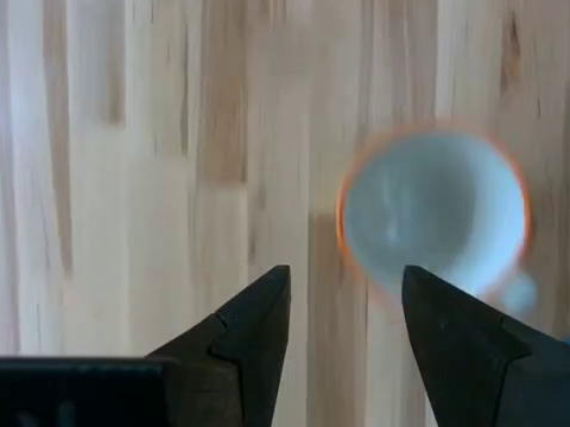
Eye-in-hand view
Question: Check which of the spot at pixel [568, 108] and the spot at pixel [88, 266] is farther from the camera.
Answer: spot at pixel [88, 266]

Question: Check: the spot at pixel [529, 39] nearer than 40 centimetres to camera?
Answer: Yes.

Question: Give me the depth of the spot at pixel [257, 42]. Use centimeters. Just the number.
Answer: 27.4

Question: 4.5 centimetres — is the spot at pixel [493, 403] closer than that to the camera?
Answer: No.

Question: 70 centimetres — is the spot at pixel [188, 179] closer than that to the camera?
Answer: Yes.

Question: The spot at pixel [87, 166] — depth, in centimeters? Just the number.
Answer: 29.6

